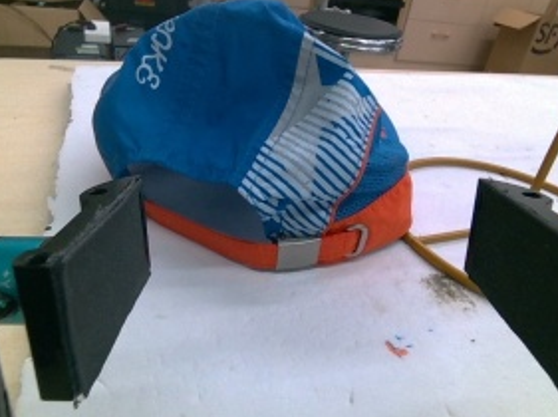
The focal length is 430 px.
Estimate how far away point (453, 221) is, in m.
0.26
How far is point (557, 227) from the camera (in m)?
0.07
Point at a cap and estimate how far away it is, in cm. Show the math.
Location: (253, 130)
Endpoints: (150, 31), (355, 257)
Span in the image = √((355 - 150)² + (257 - 31)²) = 305 px
Physical span ≈ 14.9 cm
Depth = focal length · physical span / span in the image = 430 · 14.9 / 305 = 21.0 cm
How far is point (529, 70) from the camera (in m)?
2.78
